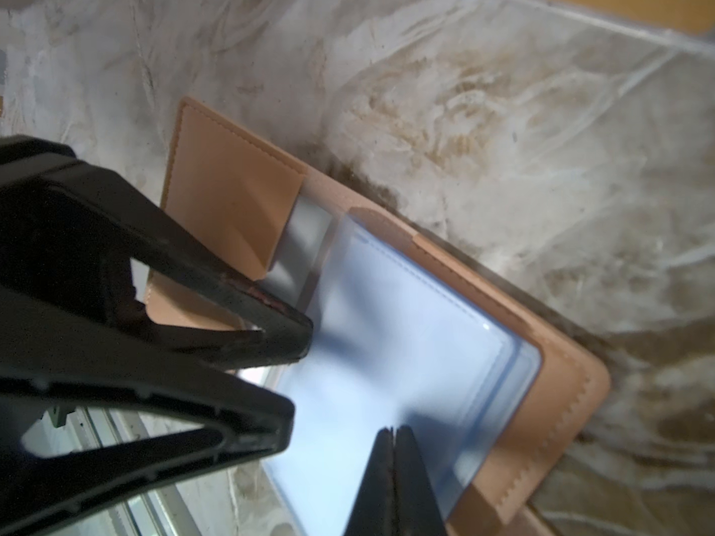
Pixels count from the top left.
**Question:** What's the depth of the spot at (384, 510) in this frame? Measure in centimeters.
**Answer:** It's about 6.8 cm away.

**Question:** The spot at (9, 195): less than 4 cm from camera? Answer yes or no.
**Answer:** no

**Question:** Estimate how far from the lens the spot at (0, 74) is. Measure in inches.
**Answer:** Roughly 18.4 in from the viewpoint.

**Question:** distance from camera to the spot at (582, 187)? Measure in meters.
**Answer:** Depth: 0.072 m.

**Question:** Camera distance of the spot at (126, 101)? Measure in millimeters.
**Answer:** It's roughly 227 mm from the lens.

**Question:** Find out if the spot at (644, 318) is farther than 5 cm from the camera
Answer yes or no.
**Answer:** yes

